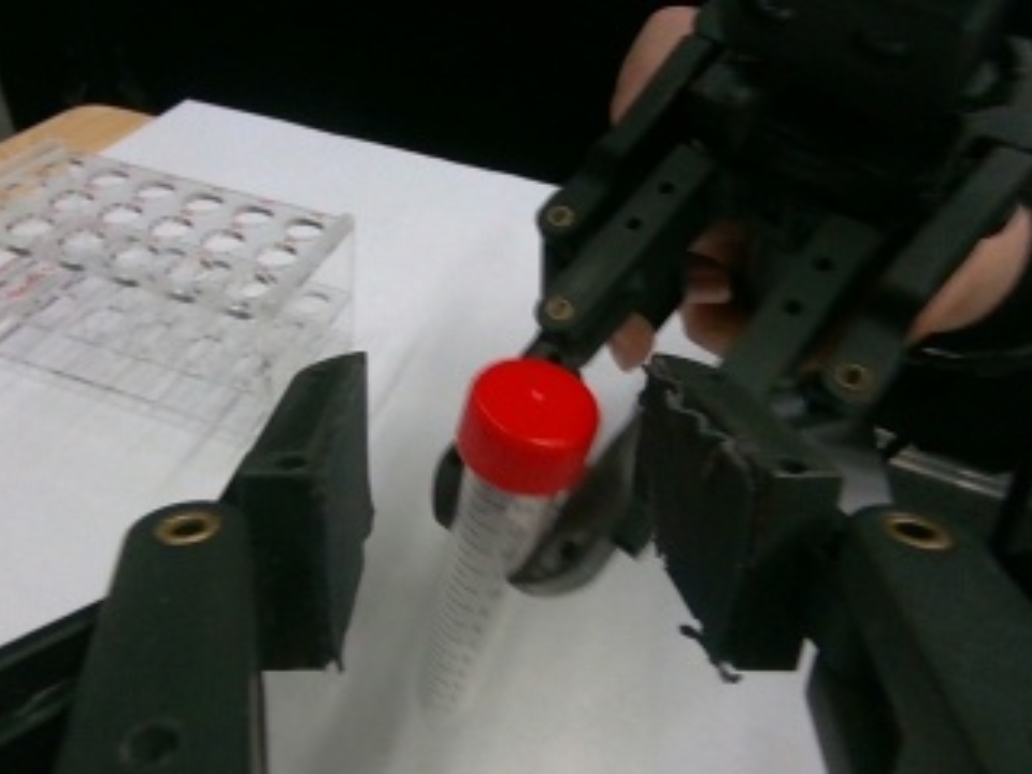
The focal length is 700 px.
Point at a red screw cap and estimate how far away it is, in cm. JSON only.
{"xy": [530, 420], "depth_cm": 10.4}
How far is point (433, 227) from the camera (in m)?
0.444
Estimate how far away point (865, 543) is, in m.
0.067
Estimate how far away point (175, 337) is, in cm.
32.6
